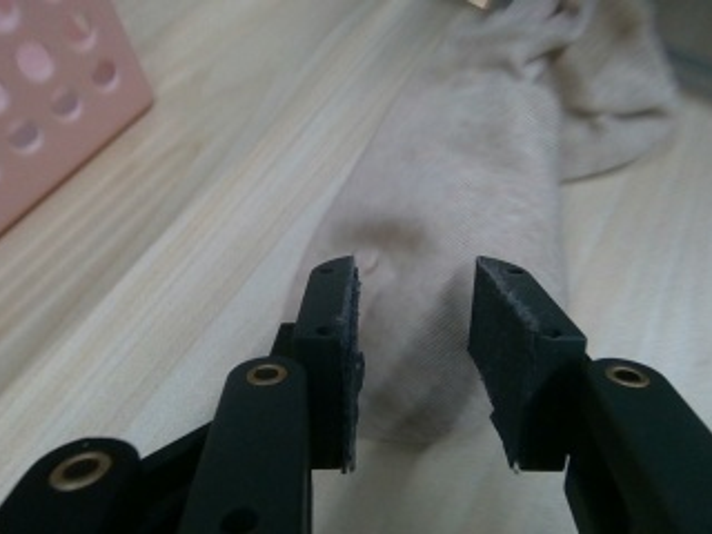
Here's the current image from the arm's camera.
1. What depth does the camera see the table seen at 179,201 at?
6.2in.
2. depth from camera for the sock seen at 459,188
4.7in.
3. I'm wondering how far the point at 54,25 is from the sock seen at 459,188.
4.6in.
